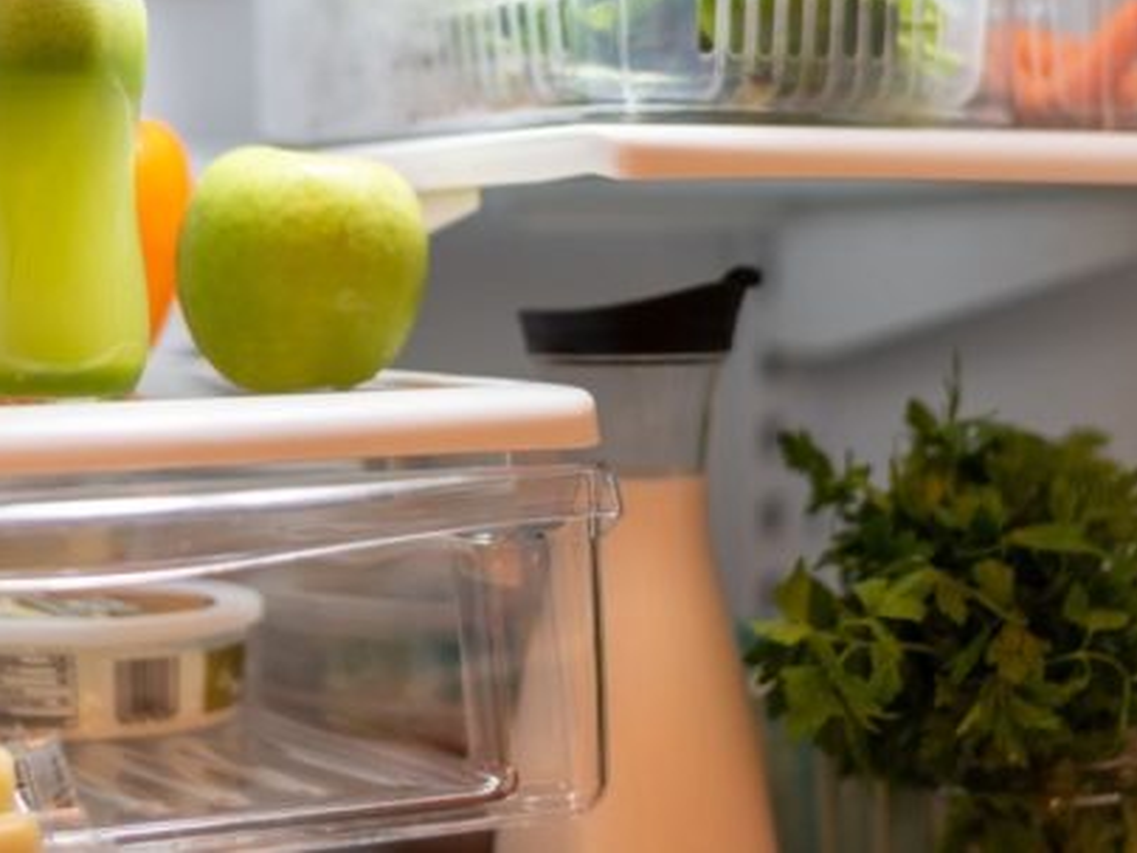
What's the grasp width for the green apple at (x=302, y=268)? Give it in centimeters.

7.7 centimeters

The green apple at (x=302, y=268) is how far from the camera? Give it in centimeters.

116.4 centimeters

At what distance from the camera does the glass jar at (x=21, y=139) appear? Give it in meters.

1.127 meters

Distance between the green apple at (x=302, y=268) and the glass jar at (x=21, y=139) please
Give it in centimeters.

9.8 centimeters

